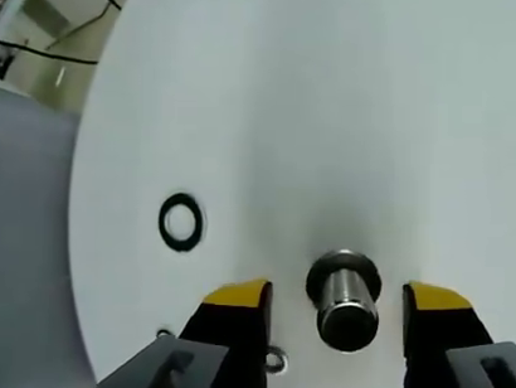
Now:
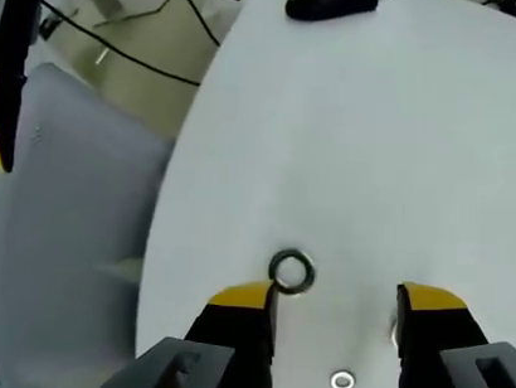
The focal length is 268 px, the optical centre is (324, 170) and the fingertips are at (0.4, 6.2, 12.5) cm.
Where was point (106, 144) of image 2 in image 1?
[23, 138]
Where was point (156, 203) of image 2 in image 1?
[71, 187]
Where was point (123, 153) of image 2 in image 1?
[40, 143]
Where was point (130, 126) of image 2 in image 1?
[45, 115]
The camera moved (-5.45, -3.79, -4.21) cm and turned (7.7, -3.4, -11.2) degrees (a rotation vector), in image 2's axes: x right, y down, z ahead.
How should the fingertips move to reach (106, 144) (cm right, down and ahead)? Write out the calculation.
Same point in image 1: (23, 138)
Lens distortion: too large to triangulate
Depth ≈ 17.5 cm
Right of the camera ≈ -19.0 cm
Down from the camera ≈ -2.3 cm
Offset = (right, down, depth) - fingertips = (-19.0, -2.3, 17.5) - (0.4, 6.2, 12.5) = (-19.4, -8.5, 5.0) cm
Between the fingers? no
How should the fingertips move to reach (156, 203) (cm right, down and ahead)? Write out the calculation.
Same point in image 1: (71, 187)
Lens distortion: too large to triangulate
Depth ≈ 20.7 cm
Right of the camera ≈ -15.2 cm
Down from the camera ≈ 3.0 cm
Offset = (right, down, depth) - fingertips = (-15.2, 3.0, 20.7) - (0.4, 6.2, 12.5) = (-15.6, -3.2, 8.2) cm
Between the fingers? no
